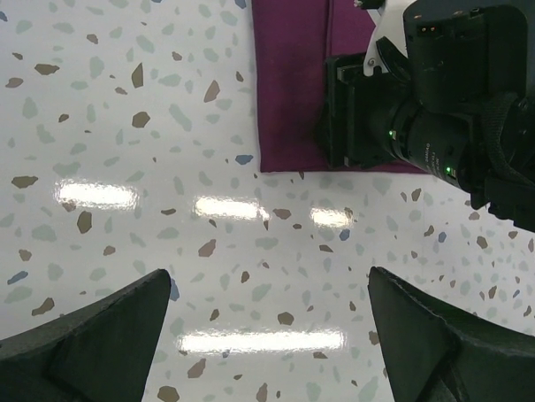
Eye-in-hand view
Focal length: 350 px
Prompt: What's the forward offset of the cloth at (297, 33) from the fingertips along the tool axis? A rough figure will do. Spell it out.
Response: three hundred twenty-seven millimetres

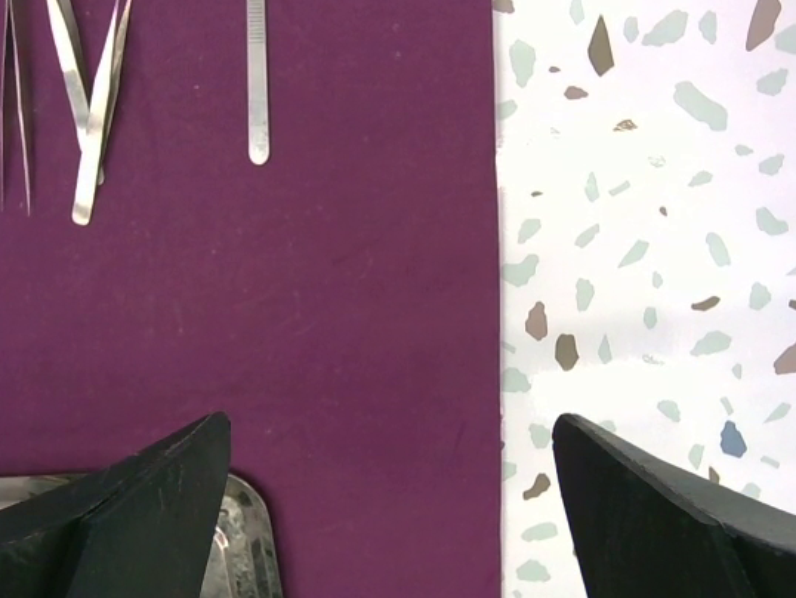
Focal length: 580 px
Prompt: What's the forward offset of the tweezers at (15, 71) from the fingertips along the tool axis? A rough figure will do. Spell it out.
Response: two hundred forty-seven millimetres

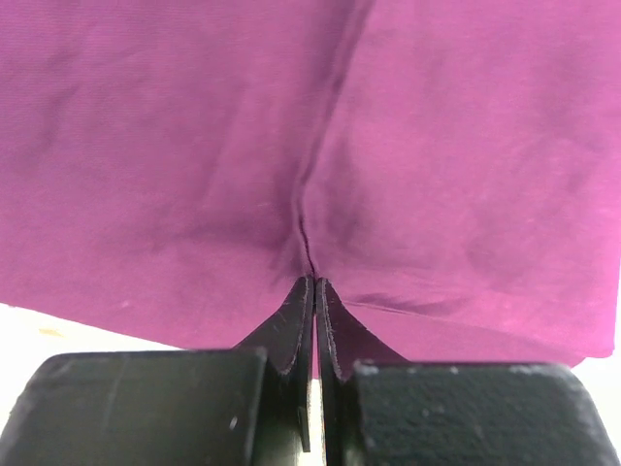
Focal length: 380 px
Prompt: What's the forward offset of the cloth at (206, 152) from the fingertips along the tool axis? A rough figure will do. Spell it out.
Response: thirty millimetres

